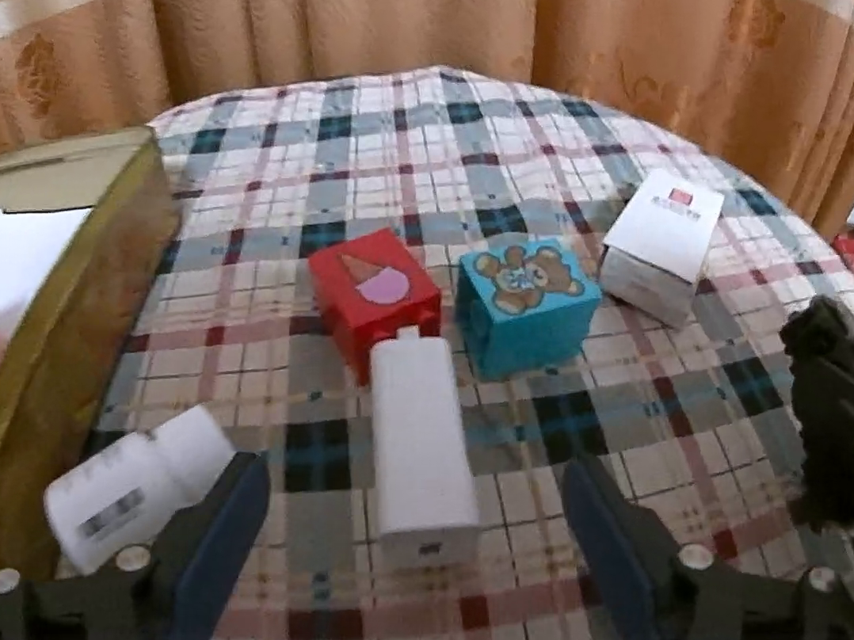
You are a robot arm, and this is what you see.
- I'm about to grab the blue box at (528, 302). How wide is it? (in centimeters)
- Looks like 5.0 centimeters.
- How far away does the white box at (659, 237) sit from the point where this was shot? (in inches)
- Around 6.9 inches.
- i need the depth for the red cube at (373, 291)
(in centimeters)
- Somewhere near 15.0 centimeters.
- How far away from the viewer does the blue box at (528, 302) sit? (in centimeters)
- It's roughly 14.6 centimeters from the lens.
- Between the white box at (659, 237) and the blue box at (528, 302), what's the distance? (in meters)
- Roughly 0.076 meters.
